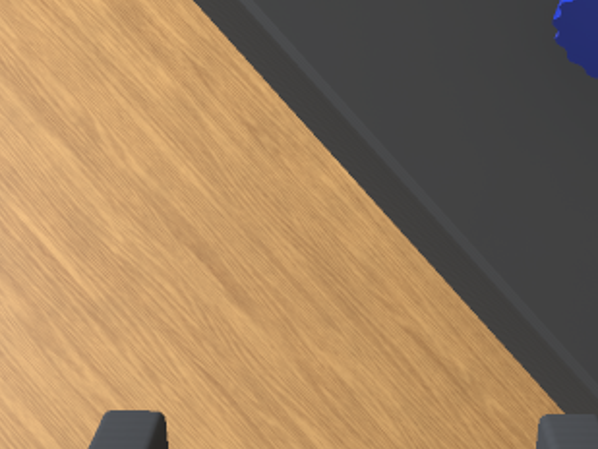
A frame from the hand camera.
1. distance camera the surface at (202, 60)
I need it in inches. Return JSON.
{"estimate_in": 45.9}
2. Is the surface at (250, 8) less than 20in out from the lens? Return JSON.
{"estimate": true}
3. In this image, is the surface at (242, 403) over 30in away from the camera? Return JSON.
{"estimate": true}
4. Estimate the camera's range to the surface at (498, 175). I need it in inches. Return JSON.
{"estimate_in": 8.8}
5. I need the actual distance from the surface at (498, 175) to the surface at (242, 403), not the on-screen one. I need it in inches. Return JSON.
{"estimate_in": 35.3}
